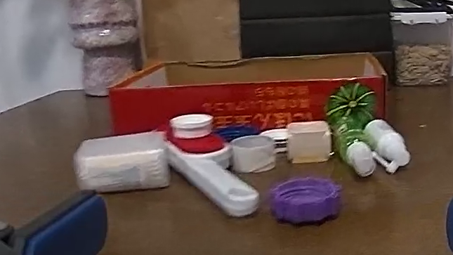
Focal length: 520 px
[request] How wide should I open the fingers to get around the purple lid in mm?
[reply] 54 millimeters
[request] Report the point-to-point distance between the red box located at (246, 93) and the white scoop located at (215, 187). [mm]
[reply] 181 millimeters
